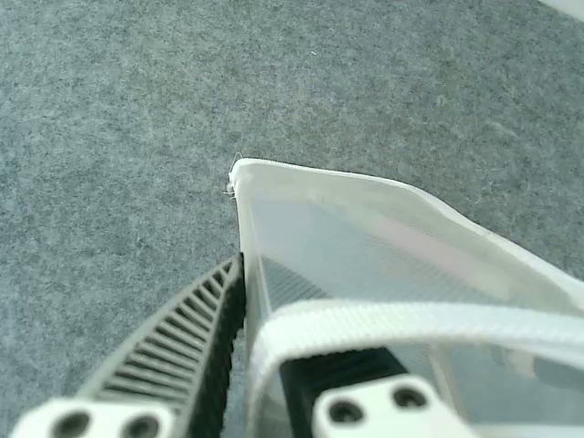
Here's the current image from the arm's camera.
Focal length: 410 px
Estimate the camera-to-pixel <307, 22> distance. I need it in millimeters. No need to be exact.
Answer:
289
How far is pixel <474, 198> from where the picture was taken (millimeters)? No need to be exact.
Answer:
277
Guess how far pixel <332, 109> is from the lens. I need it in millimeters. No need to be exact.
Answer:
277
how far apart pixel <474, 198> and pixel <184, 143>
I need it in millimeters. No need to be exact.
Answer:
194
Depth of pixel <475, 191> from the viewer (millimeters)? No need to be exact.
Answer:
278
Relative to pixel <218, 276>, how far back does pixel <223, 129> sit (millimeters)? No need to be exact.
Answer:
145
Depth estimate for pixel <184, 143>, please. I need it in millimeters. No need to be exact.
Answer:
264
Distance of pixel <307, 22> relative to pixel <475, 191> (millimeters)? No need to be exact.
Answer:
164
